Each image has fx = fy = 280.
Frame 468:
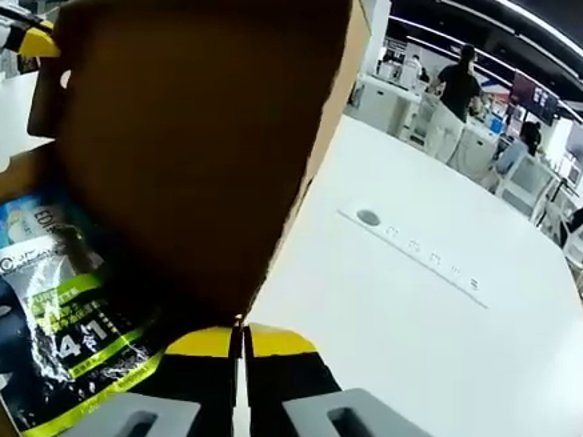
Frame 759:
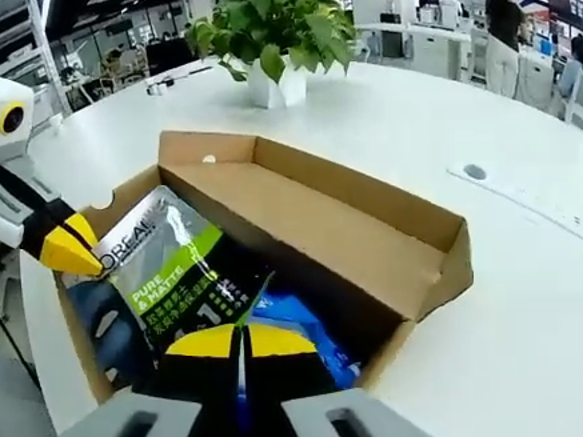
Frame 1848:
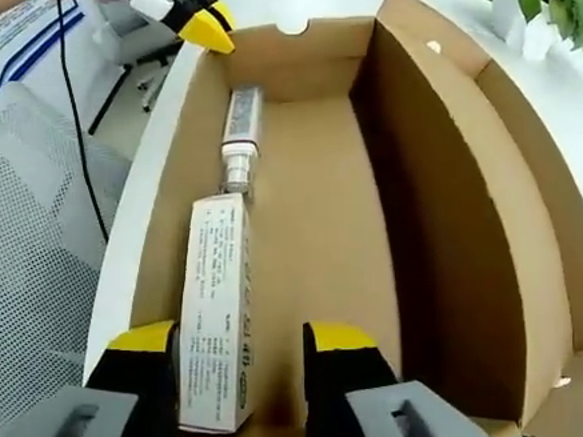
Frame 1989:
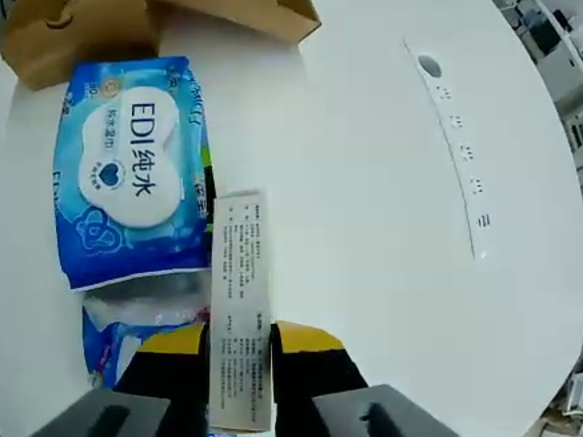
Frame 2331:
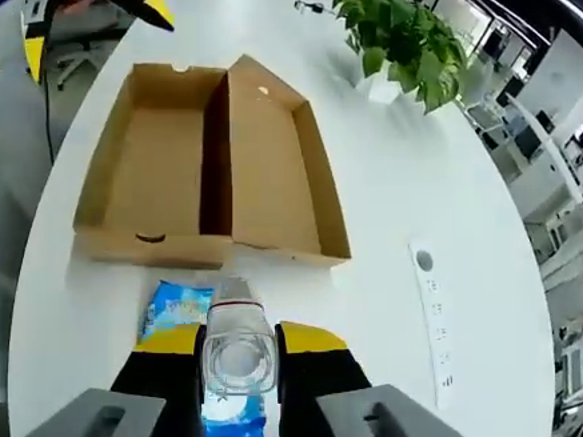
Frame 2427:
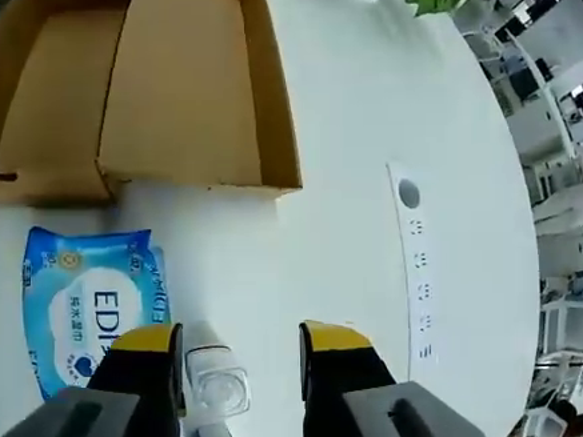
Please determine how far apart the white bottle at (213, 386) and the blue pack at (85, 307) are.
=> approximately 118 millimeters
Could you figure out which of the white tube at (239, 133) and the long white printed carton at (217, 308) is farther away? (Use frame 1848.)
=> the white tube
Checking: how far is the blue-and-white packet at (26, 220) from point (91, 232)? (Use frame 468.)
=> approximately 88 millimeters
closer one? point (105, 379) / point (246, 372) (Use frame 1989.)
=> point (246, 372)
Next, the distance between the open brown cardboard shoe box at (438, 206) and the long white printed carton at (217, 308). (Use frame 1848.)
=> approximately 132 millimeters
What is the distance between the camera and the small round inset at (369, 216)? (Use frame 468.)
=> approximately 443 millimeters
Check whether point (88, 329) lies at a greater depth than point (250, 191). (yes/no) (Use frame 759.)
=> no
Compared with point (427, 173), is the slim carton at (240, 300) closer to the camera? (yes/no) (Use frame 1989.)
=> yes
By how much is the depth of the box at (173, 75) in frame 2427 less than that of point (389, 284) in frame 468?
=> 139 millimeters
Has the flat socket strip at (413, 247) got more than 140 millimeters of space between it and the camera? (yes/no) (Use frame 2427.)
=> yes
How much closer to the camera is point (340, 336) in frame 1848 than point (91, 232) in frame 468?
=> 102 millimeters
